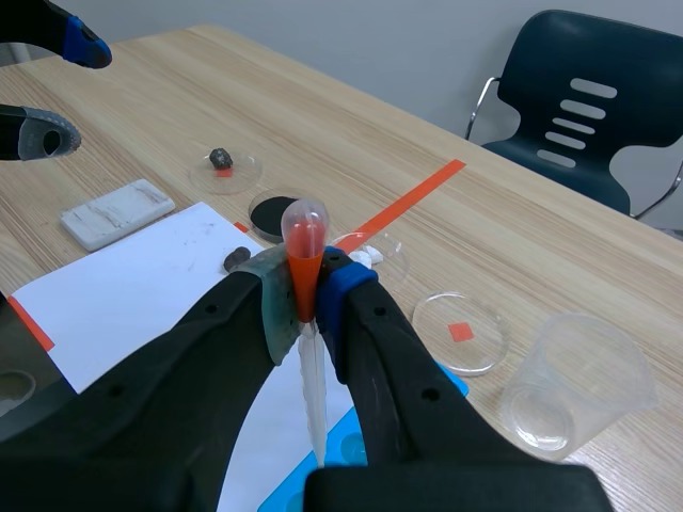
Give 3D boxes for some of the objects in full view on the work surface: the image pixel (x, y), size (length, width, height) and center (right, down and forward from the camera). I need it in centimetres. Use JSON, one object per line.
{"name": "clear plastic cup", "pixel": [582, 373], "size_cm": [7.9, 7.3, 9.1], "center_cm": [17.2, 10.4, 32.1]}

